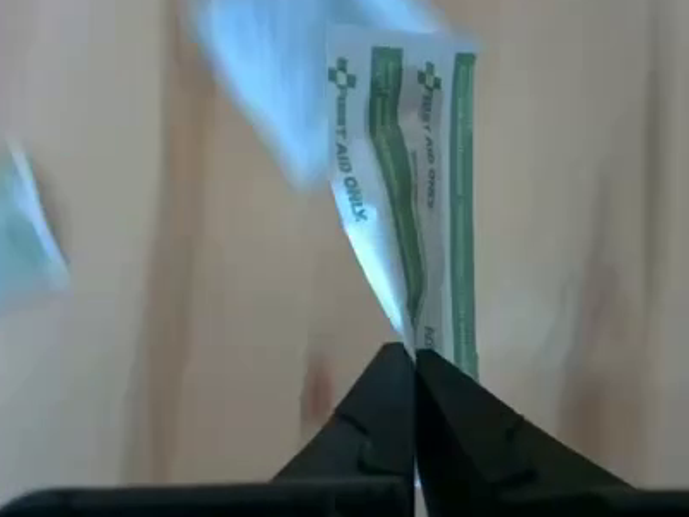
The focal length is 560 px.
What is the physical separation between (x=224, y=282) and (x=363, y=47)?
7.2 centimetres

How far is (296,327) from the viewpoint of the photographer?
140 mm

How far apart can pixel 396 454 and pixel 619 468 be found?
92 mm

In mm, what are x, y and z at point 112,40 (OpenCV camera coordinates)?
(-63, -59, 155)

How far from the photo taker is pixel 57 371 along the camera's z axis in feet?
0.470

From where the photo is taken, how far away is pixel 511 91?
144mm

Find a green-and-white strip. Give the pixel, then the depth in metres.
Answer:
(423, 203), 0.107 metres

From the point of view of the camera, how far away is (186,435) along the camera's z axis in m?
0.139

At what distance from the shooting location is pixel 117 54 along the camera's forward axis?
0.154 m

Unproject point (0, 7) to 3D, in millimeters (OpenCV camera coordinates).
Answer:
(-95, -69, 159)

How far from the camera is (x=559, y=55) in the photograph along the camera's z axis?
14.4 cm

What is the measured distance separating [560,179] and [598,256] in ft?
0.071

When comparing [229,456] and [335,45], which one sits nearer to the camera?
[335,45]

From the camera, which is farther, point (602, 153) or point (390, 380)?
point (602, 153)

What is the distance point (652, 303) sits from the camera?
13.4 centimetres

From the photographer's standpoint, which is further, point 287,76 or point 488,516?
point 287,76

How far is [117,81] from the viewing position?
6.02 inches

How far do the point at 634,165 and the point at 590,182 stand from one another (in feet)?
0.040
